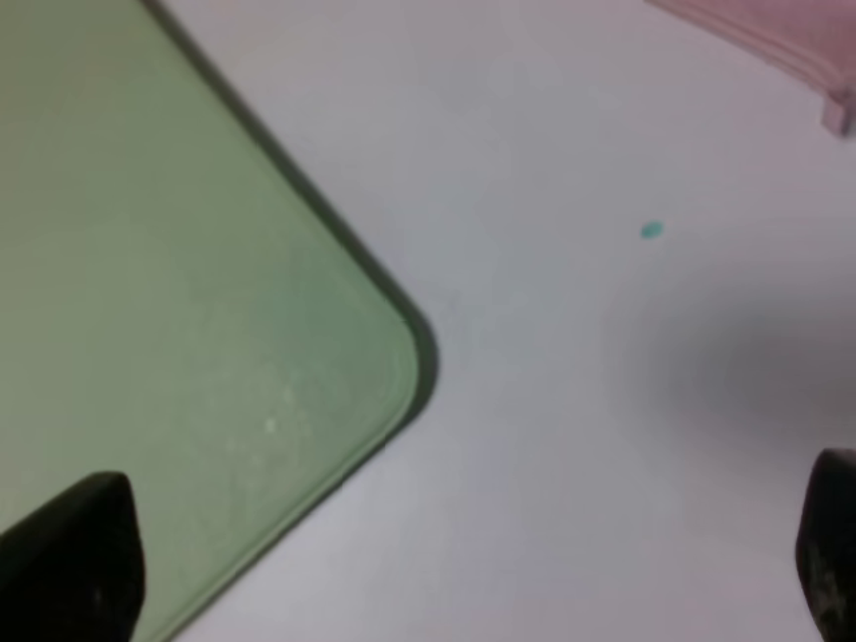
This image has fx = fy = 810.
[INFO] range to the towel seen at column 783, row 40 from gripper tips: 0.265 m
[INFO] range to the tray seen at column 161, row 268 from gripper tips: 0.278 m
